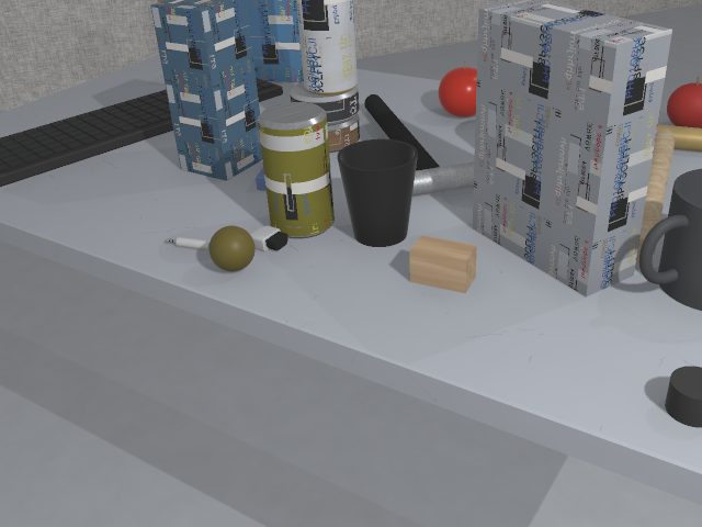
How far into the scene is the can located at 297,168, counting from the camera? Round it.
0.73m.

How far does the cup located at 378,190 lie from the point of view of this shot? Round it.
0.70m.

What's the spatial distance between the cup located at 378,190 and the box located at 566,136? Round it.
0.18m.

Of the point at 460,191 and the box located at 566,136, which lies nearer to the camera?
The box located at 566,136.

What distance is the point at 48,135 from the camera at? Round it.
1.02m.

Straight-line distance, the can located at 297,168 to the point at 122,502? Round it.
0.92m.

